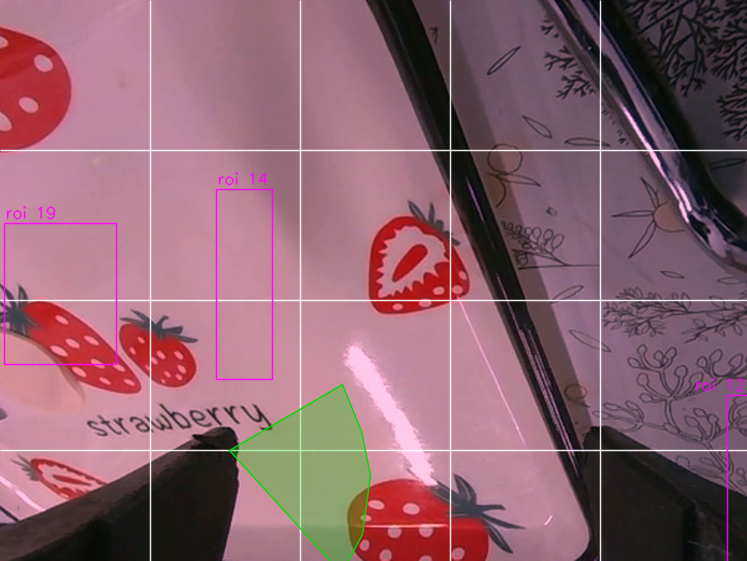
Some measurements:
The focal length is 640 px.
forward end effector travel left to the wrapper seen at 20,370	9.7 cm.
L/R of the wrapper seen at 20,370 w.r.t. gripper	Left.
